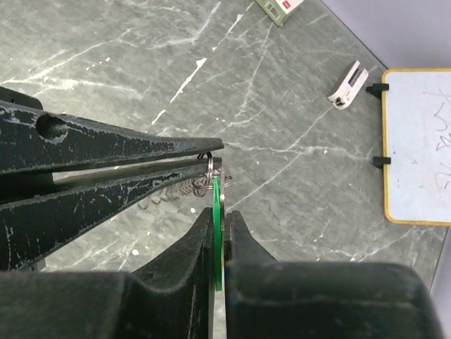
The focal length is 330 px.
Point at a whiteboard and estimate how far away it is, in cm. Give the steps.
Position in the image: (439, 112)
Edges: (438, 69), (438, 224)
Apparent span = 224 - 69 = 155 px
Physical span ≈ 29.5 cm
Depth = focal length * physical span / apparent span = 330 * 29.5 / 155 = 62.8 cm
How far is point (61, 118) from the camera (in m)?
0.097
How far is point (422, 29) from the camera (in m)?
0.610
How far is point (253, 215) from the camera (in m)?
0.498
